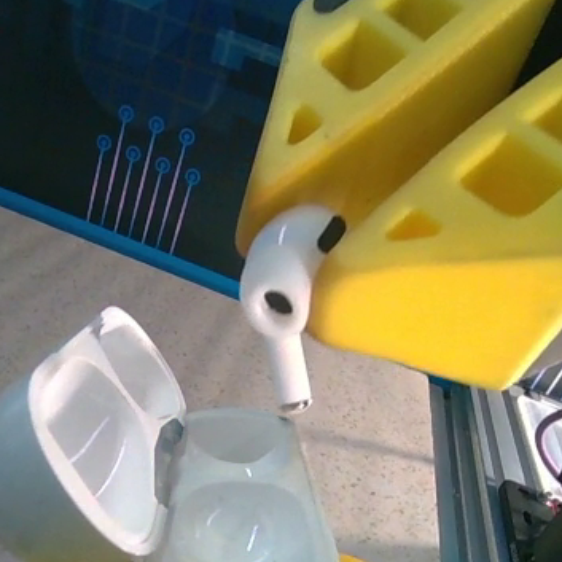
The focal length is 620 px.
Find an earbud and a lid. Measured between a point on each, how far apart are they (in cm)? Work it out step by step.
Earbud: at (287, 252), depth ≈ 8.4 cm
Lid: at (75, 448), depth ≈ 6.3 cm
Offset in the image plane ≈ 3.3 cm
Depth offset = 8.4 - 6.3 = 2.1 cm
Distance = √(offset in the image plane² + depth offset²) = √(3.3² + 2.1²) = 3.9 cm
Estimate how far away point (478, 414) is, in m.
0.616
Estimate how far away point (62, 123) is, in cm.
70.2
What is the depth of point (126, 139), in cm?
69.2
